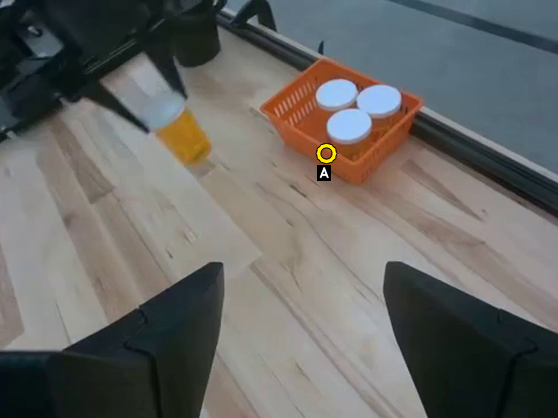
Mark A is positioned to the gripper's right.
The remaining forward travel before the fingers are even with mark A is 31.0 centimeters.
